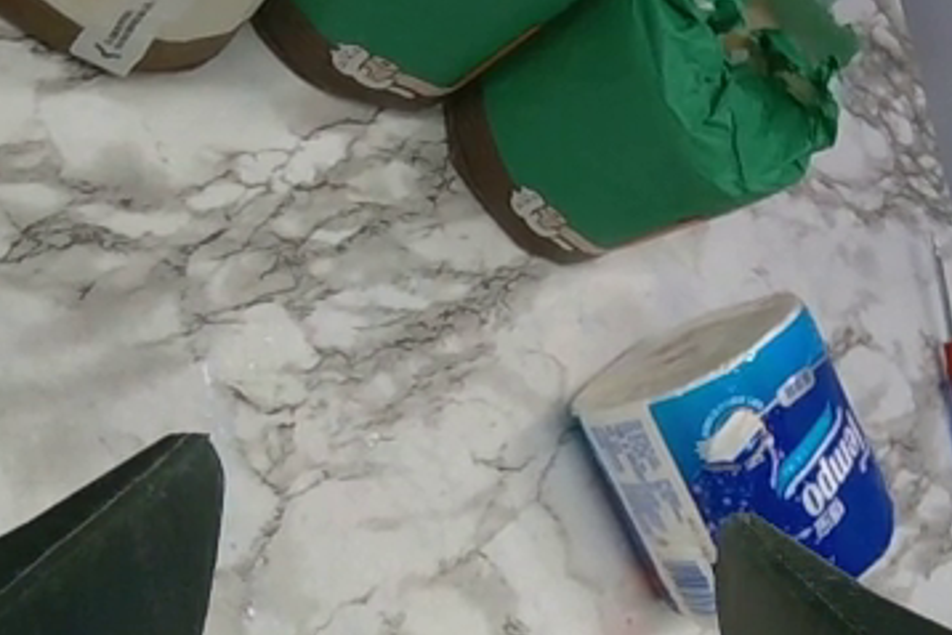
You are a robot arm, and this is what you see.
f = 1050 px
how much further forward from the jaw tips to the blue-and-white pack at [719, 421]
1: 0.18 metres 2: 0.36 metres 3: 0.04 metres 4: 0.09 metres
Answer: 1: 0.18 metres
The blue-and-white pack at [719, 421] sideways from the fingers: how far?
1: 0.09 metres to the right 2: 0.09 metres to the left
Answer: 1: 0.09 metres to the right
